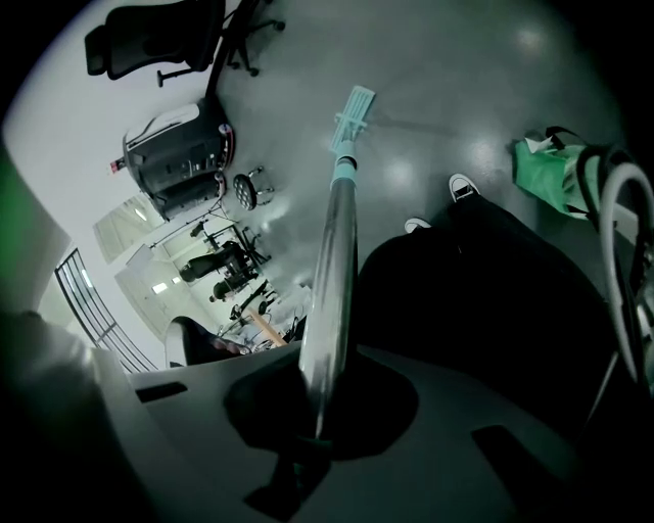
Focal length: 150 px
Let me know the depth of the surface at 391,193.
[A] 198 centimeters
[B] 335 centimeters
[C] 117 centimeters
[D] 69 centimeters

D

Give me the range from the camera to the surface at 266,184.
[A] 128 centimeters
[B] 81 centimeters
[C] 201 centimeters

A

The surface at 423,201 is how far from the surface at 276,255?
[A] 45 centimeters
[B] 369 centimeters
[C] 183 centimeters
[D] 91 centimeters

C

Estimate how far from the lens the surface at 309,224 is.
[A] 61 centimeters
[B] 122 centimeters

B

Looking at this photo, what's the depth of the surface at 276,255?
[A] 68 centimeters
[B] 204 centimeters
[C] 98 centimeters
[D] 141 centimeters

B

